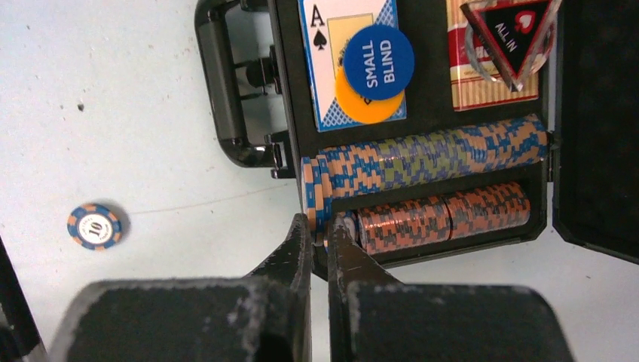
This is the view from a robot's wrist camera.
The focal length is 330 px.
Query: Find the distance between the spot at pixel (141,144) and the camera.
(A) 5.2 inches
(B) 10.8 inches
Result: B
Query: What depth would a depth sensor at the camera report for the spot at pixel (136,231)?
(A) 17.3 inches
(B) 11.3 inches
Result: B
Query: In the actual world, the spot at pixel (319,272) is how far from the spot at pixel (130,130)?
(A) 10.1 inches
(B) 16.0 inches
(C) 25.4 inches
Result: A
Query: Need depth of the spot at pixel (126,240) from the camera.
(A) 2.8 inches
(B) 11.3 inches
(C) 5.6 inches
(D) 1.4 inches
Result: B
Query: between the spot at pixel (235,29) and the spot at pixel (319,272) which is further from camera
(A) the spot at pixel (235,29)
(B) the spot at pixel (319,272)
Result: A
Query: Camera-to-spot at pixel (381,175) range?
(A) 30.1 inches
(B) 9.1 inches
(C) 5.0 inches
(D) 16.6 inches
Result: B
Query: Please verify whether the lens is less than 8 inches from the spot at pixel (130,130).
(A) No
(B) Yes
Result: A
